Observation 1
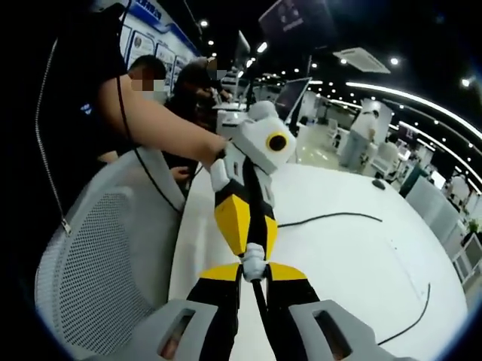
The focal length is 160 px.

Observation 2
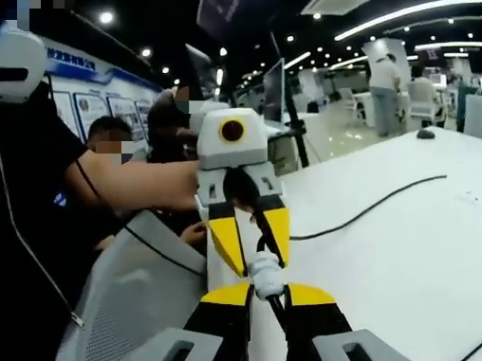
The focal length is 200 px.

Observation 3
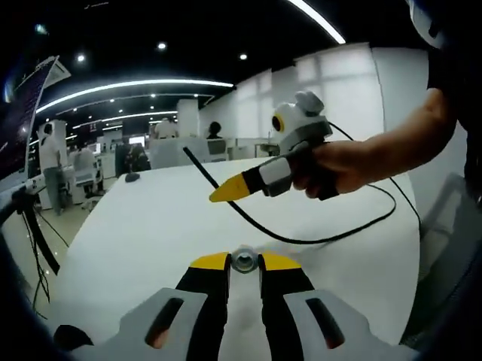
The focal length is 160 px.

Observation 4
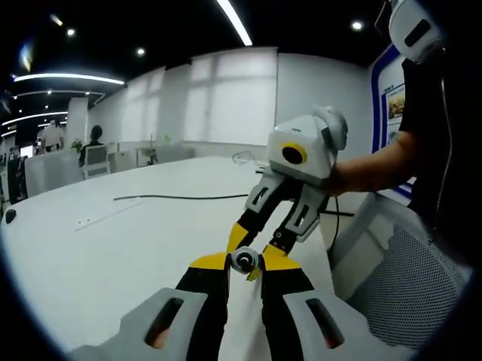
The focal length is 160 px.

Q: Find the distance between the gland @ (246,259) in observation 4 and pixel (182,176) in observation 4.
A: 864 mm.
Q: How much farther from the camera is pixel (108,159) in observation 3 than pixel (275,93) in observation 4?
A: 1448 mm.
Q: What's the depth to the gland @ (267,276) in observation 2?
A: 111 mm.
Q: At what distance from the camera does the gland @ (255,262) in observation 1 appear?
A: 109 mm.
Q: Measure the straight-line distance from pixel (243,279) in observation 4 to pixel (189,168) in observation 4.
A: 1058 mm.
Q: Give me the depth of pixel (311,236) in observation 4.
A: 373 mm.
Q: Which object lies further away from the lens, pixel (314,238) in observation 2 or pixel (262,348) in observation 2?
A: Pixel (314,238) in observation 2.
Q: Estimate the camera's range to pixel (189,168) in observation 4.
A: 1170 mm.
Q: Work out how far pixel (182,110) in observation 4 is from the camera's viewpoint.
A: 2832 mm.
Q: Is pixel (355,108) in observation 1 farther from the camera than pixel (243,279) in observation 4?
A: Yep.
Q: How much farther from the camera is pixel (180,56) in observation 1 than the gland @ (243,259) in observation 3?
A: 2221 mm.
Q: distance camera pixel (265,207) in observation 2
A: 169 mm.
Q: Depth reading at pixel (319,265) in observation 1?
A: 276 mm.
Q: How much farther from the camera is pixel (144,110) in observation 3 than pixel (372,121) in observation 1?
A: 2241 mm.
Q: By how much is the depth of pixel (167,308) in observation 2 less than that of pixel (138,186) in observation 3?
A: 361 mm.
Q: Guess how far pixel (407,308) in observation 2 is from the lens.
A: 154 mm.
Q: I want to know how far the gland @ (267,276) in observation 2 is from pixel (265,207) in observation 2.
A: 68 mm.
